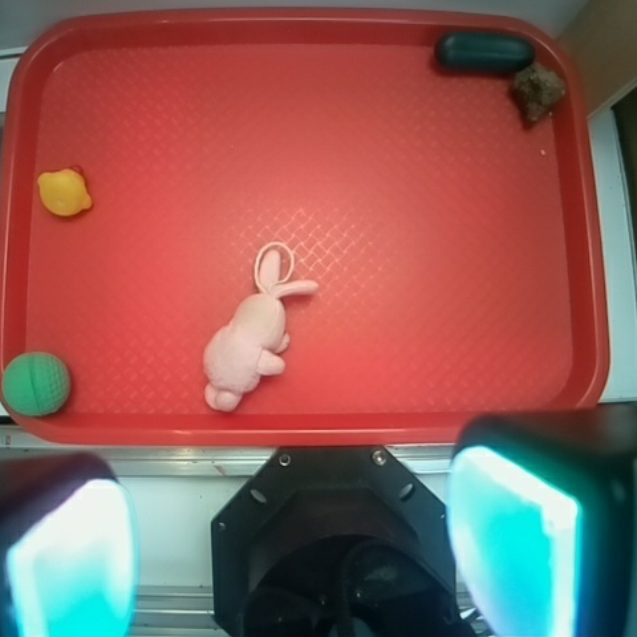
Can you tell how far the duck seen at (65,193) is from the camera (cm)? 29.7
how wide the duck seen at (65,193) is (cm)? 3.3
